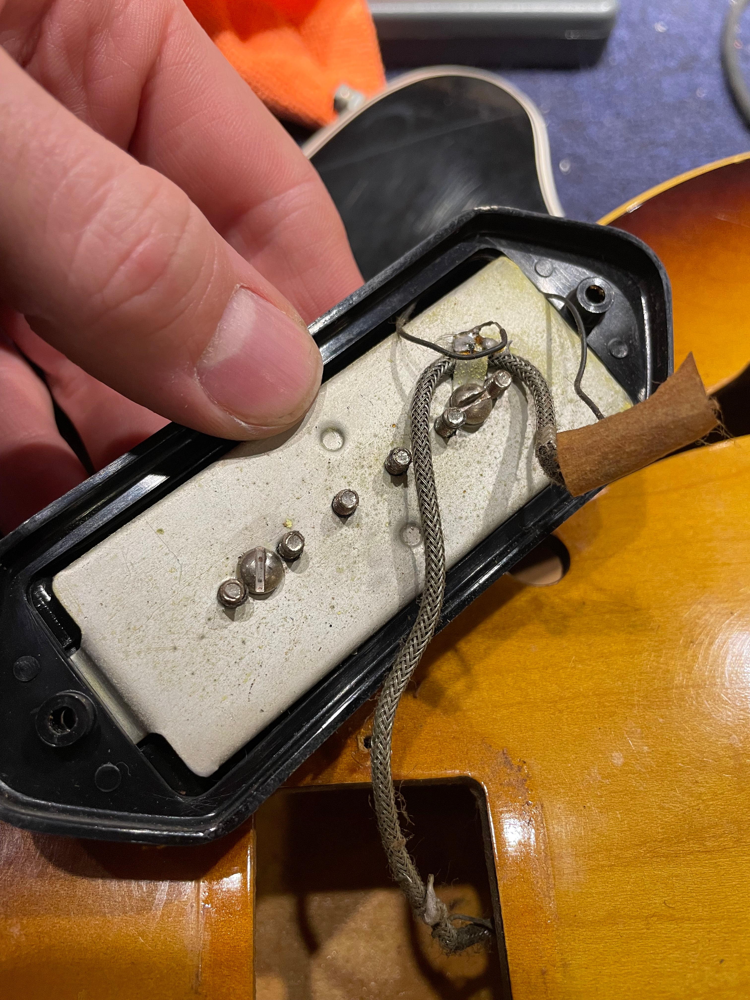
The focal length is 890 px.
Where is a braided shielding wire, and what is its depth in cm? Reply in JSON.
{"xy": [425, 632], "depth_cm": 12.5}
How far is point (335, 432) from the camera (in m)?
0.136
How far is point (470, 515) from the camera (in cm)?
13.7
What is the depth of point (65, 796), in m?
0.120
